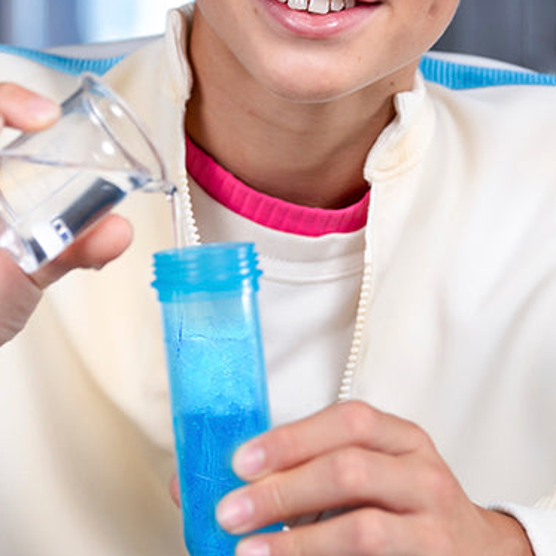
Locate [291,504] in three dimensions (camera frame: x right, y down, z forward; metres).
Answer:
(0.01, 0.12, 0.77)

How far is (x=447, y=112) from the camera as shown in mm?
1353

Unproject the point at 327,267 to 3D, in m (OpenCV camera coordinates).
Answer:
(0.04, -0.01, 1.24)

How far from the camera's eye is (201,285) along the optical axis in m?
0.80

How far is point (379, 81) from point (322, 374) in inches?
9.8

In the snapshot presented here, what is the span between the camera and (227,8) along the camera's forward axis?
1.13 metres

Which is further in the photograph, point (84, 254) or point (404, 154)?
point (404, 154)

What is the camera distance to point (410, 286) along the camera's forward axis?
1226 mm

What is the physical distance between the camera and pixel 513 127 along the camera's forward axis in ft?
4.36

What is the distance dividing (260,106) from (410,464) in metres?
0.50

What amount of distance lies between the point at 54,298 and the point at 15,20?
243 cm

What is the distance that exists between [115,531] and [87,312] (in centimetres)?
18

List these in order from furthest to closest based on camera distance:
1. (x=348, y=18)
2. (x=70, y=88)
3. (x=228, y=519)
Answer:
(x=70, y=88), (x=348, y=18), (x=228, y=519)

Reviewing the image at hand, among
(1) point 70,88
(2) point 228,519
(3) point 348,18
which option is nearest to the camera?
(2) point 228,519

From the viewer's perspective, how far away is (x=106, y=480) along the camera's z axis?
48.4 inches

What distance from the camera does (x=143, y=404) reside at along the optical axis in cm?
120

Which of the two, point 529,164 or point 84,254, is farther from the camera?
point 529,164

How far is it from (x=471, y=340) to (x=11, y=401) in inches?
15.1

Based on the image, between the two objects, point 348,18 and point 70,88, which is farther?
point 70,88

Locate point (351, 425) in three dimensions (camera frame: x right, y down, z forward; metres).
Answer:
(0.04, 0.08, 0.78)

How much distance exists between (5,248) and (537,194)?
23.2 inches

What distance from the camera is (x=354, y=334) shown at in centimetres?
122

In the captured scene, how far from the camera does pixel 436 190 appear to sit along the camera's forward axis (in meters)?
1.28
